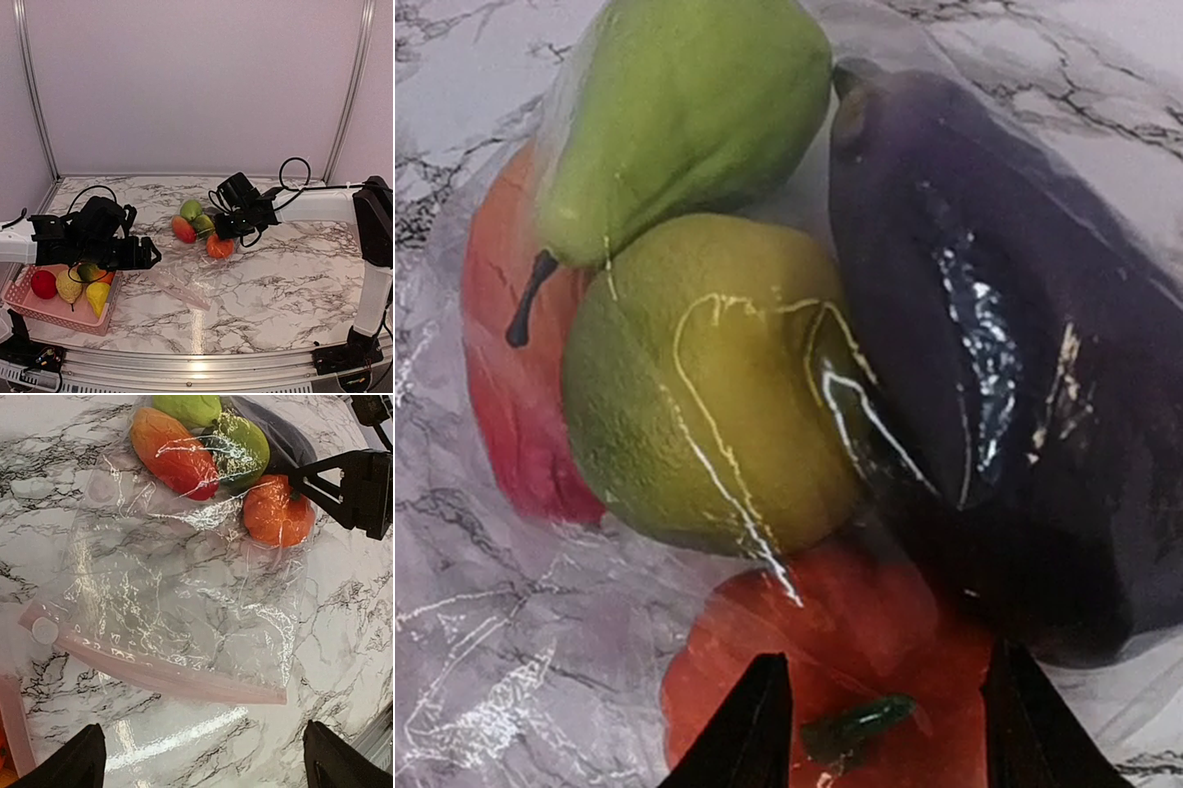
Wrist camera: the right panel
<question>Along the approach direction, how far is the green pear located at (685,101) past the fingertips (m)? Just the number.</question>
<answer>0.058</answer>
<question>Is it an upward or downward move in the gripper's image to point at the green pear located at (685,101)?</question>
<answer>up</answer>
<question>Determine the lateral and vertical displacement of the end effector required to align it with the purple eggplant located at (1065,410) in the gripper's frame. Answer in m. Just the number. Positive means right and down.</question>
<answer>(0.026, -0.043)</answer>
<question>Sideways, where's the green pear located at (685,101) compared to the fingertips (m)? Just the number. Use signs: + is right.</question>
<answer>-0.039</answer>
